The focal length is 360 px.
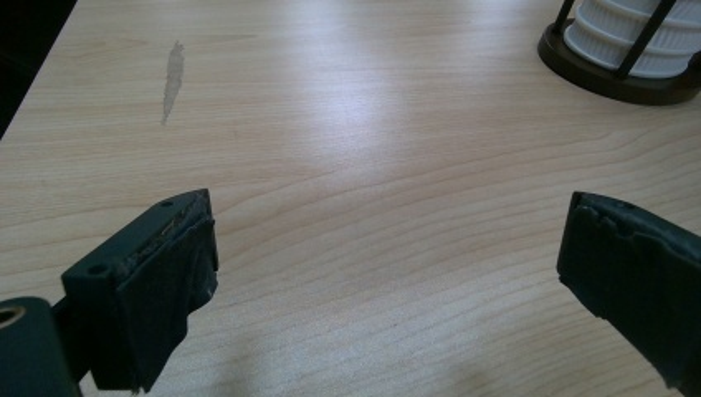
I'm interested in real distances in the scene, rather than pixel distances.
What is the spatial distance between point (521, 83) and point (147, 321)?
249 millimetres

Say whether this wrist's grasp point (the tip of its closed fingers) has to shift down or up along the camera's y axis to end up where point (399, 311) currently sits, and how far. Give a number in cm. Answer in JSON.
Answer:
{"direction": "down", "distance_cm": 3.7}

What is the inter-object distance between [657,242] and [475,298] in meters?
0.072

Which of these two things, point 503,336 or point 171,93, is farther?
point 171,93

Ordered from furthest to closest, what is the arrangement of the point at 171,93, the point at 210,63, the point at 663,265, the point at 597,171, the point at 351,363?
the point at 210,63 > the point at 171,93 > the point at 597,171 > the point at 351,363 > the point at 663,265

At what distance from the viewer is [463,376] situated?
110 mm

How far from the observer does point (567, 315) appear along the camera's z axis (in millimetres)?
126

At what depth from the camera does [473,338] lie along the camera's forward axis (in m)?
0.118

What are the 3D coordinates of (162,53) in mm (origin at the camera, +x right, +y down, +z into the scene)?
(-121, -94, 230)

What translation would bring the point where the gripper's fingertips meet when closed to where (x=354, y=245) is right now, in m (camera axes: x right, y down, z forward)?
(-0.008, 0.016, 0.028)

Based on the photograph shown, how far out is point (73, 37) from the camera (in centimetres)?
23.6

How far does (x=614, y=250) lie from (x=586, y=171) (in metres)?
0.131

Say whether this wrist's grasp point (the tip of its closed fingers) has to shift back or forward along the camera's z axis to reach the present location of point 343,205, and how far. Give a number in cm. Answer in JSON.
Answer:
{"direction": "forward", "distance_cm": 4.2}

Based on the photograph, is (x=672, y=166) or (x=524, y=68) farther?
(x=524, y=68)

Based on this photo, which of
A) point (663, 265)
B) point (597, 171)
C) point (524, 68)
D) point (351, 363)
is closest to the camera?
point (663, 265)

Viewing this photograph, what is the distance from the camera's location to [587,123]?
8.25 inches

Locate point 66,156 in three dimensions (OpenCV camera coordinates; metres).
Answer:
(-0.129, -0.019, 0.162)

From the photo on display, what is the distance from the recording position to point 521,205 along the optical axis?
161 mm

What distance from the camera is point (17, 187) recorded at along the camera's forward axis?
0.148 m

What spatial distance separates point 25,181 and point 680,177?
0.307 m

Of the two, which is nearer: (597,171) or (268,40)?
(597,171)

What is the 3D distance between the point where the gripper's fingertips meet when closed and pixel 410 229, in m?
0.040

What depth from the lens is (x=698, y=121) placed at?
21.8 centimetres

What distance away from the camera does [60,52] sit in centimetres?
22.3

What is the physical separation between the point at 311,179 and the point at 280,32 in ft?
0.506

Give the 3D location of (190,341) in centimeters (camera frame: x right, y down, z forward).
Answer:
(-5.0, 4.4, 11.1)

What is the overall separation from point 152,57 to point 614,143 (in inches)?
11.02
